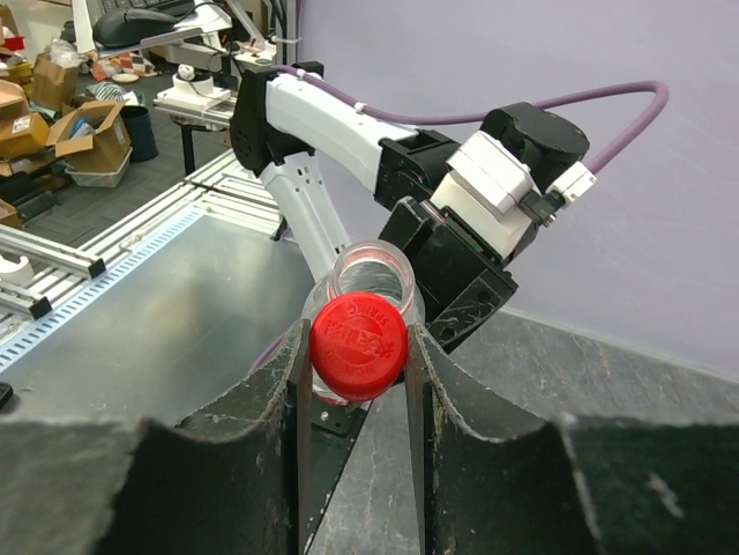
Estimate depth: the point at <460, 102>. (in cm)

68.9cm

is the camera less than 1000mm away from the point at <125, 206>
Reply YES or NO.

NO

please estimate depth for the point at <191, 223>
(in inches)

35.4in

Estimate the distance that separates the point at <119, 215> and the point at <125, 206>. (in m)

0.090m

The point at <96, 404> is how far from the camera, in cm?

57.3cm

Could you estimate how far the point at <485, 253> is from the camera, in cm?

27.8cm

